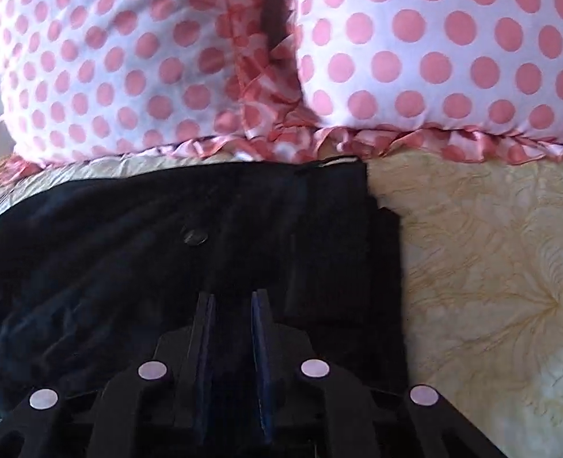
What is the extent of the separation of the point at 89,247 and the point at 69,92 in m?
0.242

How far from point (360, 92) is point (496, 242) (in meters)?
0.173

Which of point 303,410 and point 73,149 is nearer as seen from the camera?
point 303,410

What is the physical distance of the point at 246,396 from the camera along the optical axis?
0.140 m

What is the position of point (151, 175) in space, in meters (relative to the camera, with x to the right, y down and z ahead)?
(-0.104, -0.042, 0.269)

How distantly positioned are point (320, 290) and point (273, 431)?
11.6 centimetres

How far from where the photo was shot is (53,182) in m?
0.406

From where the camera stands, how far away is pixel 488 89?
24.9cm

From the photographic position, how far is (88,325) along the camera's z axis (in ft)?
0.639

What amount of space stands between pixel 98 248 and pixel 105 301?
2.02 inches

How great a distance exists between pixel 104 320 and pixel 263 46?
0.322m

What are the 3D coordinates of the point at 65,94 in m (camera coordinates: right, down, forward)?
(-0.260, -0.165, 0.354)

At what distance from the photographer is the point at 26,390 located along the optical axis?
0.157 m

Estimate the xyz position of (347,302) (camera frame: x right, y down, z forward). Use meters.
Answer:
(0.033, 0.036, 0.170)

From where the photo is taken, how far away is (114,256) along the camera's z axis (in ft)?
0.741

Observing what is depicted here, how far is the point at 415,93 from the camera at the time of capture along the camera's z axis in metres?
0.277

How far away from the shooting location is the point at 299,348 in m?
0.088

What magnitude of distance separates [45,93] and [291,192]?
0.360 meters

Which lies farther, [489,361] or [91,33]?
[91,33]

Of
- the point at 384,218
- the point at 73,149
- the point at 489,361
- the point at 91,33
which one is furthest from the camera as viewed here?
the point at 73,149

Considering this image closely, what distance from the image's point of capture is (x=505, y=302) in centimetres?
18.1

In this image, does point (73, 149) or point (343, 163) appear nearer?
point (343, 163)

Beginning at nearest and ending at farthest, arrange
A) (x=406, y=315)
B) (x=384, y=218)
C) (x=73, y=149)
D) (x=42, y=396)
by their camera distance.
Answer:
(x=42, y=396), (x=406, y=315), (x=384, y=218), (x=73, y=149)
